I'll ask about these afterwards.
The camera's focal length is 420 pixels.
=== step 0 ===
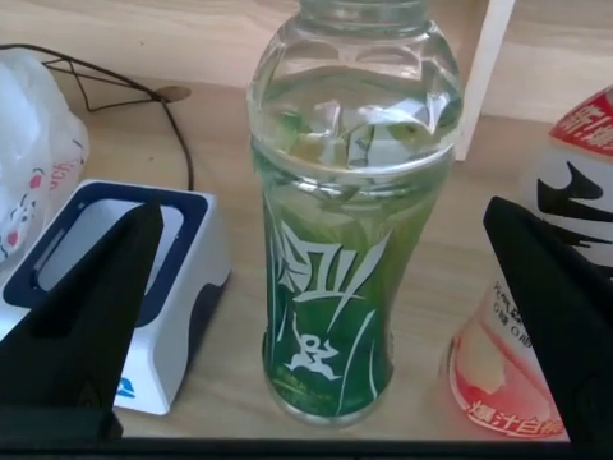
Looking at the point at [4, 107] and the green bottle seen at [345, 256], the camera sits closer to the green bottle seen at [345, 256].
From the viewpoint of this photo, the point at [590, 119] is 11.2 centimeters away.
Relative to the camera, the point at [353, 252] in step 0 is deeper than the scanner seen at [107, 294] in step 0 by 4.5 centimeters.
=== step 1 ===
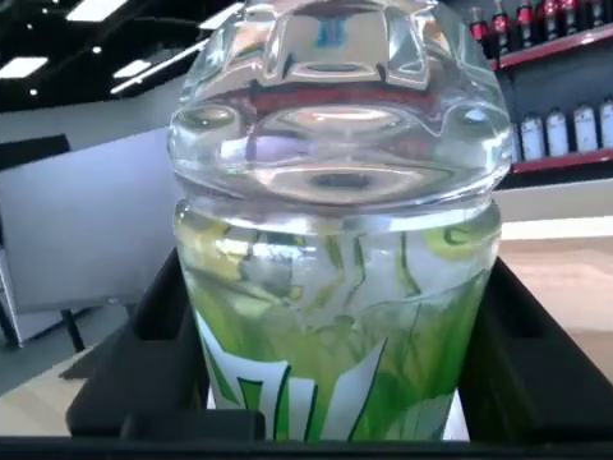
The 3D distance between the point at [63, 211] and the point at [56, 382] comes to 30.9 centimeters.
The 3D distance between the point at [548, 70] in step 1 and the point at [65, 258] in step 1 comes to 166.7 centimeters.
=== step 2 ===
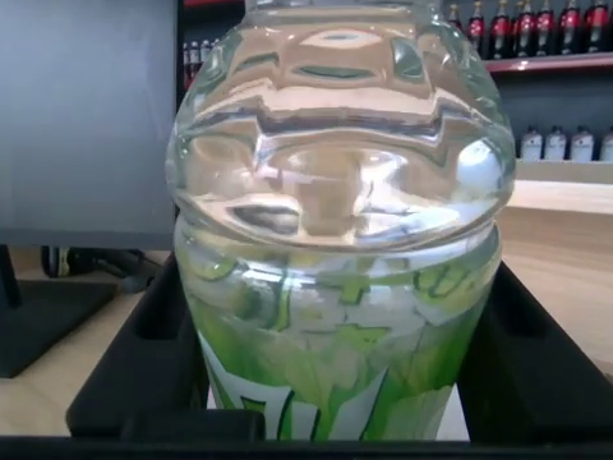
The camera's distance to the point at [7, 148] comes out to 39.1 centimeters.
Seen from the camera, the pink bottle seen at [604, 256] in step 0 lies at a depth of 10.9 centimeters.
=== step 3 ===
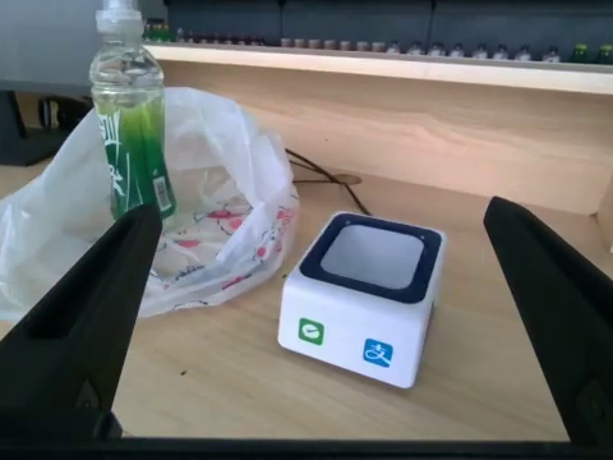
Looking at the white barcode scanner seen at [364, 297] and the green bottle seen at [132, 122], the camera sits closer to the white barcode scanner.
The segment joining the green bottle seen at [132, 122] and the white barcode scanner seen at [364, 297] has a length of 28.6 centimeters.
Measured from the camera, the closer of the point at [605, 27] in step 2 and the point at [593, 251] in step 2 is the point at [593, 251] in step 2.
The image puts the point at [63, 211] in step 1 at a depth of 75.6 centimeters.
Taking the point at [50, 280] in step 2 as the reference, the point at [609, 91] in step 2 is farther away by 87.8 centimeters.
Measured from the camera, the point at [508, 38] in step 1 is 153.0 centimeters away.
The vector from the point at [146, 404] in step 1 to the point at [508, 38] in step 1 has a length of 179.6 centimeters.
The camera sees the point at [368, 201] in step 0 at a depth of 11.5 centimeters.
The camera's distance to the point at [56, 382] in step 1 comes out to 74.6 centimeters.
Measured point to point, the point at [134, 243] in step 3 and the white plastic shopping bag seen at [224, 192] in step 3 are 44.9 centimeters apart.
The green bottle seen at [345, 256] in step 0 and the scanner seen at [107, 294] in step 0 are 7.2 centimeters apart.
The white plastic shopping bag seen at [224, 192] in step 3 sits 54.3 centimeters from the camera.
